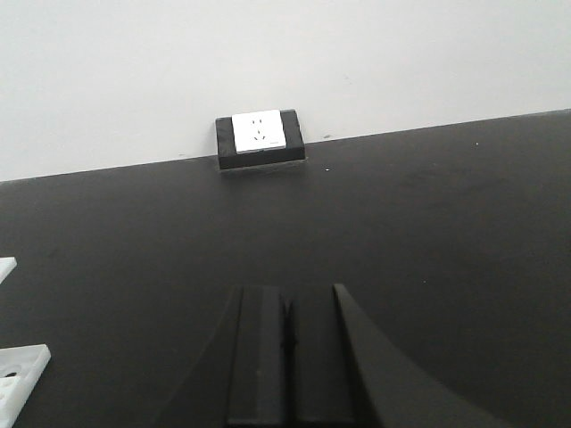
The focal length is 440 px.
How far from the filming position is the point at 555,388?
28.2cm

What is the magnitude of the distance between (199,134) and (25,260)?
0.383 m

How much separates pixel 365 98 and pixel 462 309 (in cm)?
53.2

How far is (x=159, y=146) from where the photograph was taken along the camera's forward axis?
803 mm

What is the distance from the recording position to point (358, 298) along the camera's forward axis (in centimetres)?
38.0

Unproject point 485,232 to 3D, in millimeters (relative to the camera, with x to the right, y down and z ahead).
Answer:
(205, 33, 453)

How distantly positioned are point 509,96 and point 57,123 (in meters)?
0.823

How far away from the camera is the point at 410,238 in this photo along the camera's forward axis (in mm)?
455

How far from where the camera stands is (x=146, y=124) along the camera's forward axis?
78.2 centimetres

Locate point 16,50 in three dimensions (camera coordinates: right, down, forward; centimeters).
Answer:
(-42.6, -23.9, 70.5)

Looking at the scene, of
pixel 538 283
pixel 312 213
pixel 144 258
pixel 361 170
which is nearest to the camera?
pixel 538 283

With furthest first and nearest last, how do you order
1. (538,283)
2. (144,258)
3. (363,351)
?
(144,258), (538,283), (363,351)

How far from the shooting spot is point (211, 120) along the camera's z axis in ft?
2.604

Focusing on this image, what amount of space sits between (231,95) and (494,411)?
632 millimetres

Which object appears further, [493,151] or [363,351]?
[493,151]

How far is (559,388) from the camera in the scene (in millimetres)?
281

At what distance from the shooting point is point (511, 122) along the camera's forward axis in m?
0.704

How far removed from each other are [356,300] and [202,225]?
0.733 feet

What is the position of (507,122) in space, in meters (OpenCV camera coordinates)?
(0.353, -0.124, 0.705)

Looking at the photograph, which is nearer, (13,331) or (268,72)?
(13,331)

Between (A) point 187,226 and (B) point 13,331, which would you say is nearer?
(B) point 13,331

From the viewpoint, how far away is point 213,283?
417 millimetres

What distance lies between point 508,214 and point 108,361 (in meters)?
0.417
